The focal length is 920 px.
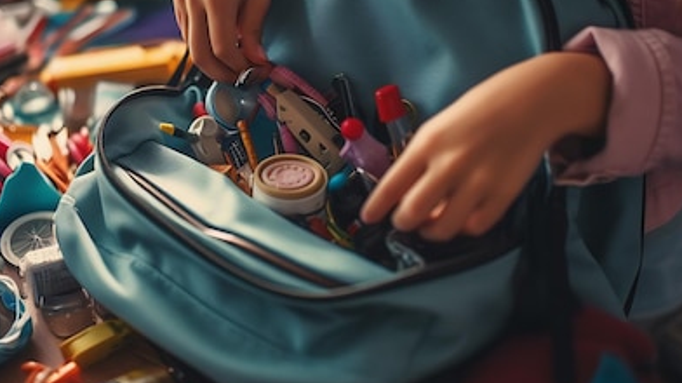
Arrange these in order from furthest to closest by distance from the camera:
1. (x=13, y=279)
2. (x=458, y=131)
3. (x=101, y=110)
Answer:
(x=101, y=110), (x=13, y=279), (x=458, y=131)

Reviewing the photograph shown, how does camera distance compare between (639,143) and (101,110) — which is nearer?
(639,143)

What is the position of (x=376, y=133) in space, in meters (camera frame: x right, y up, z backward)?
(0.02, 0.04, -0.59)

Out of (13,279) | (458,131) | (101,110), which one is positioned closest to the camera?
(458,131)

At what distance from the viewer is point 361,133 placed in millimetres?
546

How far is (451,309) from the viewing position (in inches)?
18.9

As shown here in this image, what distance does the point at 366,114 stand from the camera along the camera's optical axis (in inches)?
23.4

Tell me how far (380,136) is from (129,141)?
0.16 meters

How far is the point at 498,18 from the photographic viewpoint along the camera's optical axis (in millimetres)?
535

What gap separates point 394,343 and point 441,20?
0.19 meters

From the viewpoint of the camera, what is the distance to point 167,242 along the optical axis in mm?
522

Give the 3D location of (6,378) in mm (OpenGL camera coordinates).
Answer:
(-200, -112, -545)

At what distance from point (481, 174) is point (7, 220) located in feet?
1.14

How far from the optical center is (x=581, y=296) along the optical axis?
524 mm

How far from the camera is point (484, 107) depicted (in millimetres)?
479

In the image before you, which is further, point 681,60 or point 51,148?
point 51,148

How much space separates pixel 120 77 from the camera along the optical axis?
0.76 meters

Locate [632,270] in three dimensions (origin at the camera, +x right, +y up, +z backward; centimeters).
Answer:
(18, -5, -58)

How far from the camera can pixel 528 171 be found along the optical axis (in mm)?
480

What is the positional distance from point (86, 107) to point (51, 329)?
0.76 feet

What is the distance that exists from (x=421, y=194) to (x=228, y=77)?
0.21 meters

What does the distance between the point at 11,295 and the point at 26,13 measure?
37 cm
